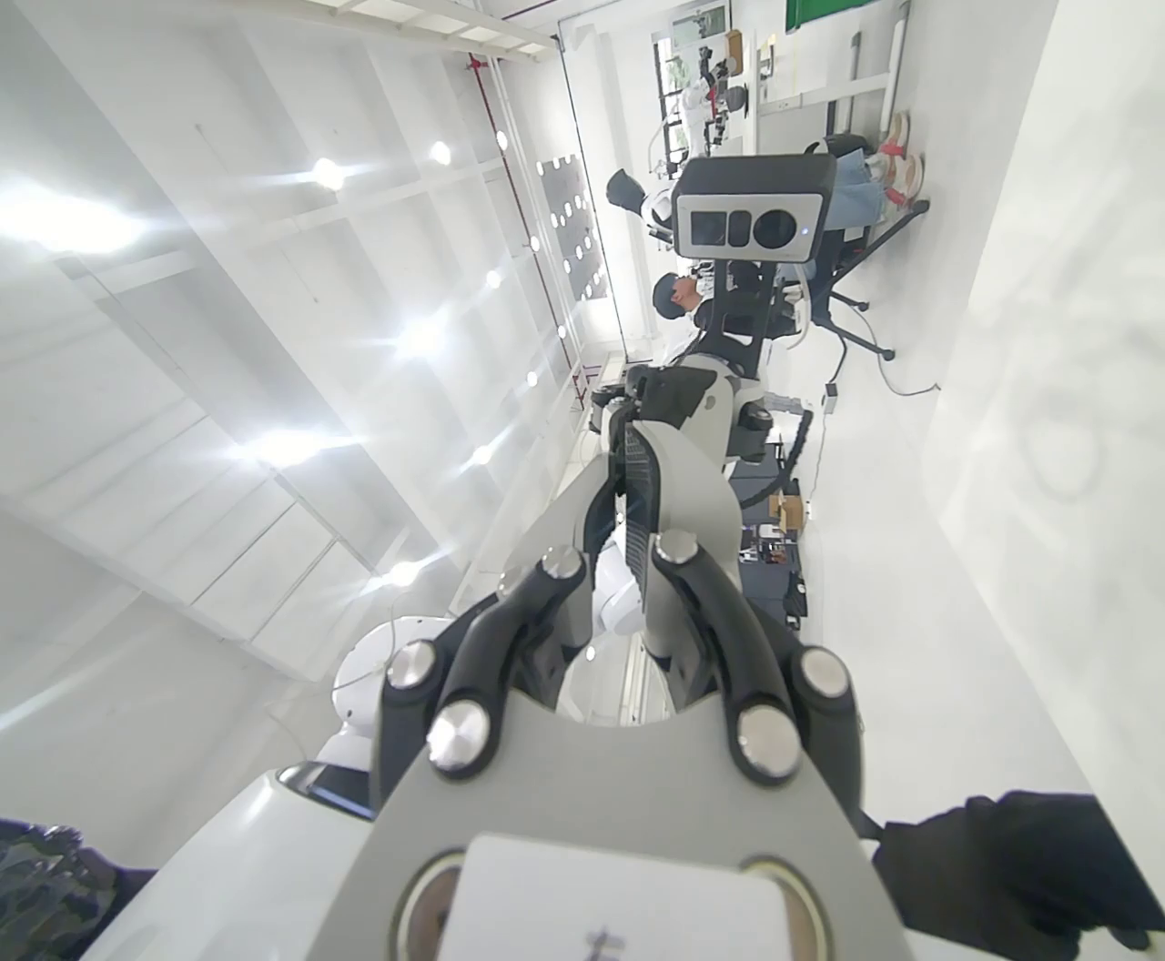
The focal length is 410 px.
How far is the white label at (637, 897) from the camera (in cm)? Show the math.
Real size ≈ 3.7 cm
Opposite edges: (455, 897), (782, 897)
Size in pixels = 782 - 455 = 327 px
Depth = focal length · real size / size in pixels = 410 · 3.7 / 327 = 4.6 cm
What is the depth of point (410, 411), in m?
3.952
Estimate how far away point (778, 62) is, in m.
2.919
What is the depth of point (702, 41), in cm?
432.9
